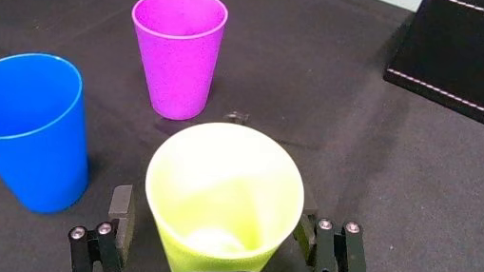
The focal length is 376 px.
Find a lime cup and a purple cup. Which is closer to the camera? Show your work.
Lime cup: pixel (223, 177), depth ~ 18.9 cm
Purple cup: pixel (179, 52), depth ~ 23.5 cm
Depths: 18.9 < 23.5
Closer: lime cup
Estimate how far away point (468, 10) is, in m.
0.262
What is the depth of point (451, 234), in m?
0.225
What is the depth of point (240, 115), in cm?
29.3
